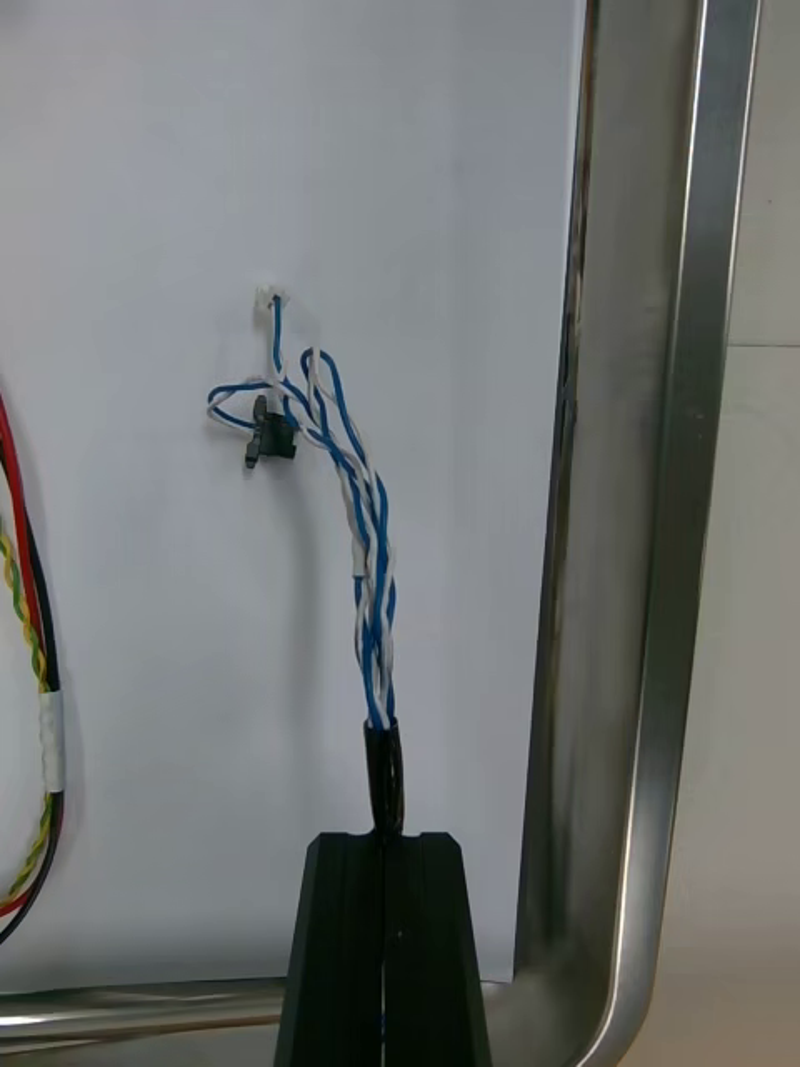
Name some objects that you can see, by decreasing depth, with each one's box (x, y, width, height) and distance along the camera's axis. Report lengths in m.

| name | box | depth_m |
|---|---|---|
| red black yellow cable | [0, 395, 63, 550] | 0.144 |
| white paper sheet | [0, 0, 582, 989] | 0.135 |
| silver metal tray | [0, 0, 760, 1067] | 0.117 |

